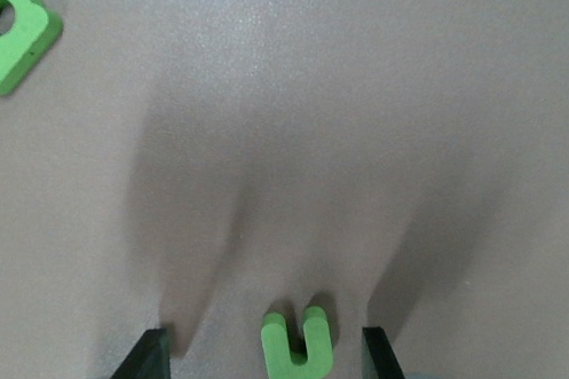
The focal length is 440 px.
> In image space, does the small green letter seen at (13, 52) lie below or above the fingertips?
Above.
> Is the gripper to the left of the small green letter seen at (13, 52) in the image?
No.
